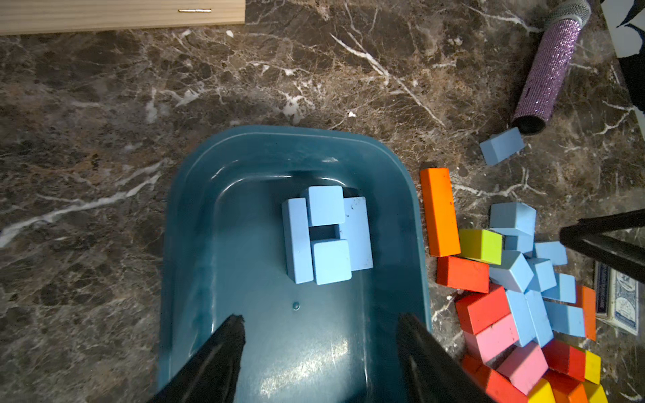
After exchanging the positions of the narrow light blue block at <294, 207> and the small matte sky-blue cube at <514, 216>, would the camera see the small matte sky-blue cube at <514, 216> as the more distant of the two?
no
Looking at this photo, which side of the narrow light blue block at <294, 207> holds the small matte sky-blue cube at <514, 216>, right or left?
right
